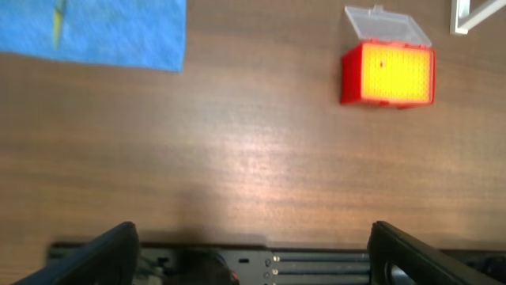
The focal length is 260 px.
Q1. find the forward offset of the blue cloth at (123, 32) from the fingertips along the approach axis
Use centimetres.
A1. 31.0

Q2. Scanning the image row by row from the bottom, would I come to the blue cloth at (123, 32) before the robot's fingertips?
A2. no

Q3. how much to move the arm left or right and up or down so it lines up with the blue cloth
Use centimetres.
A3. left by 19.6, up by 5.3

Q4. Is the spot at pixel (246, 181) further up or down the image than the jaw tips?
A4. up

